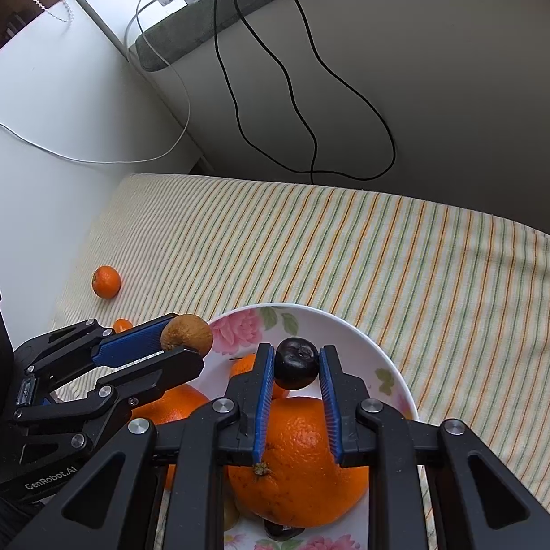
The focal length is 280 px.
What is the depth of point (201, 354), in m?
0.128
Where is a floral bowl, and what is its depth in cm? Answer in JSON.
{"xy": [325, 326], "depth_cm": 15.3}
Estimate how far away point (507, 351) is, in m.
0.130
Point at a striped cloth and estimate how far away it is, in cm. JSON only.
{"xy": [509, 331], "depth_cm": 13.4}
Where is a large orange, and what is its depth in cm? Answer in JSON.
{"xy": [297, 486], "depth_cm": 9.2}
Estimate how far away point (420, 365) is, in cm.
15.1
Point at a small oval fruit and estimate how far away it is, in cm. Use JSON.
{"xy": [297, 357], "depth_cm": 11.2}
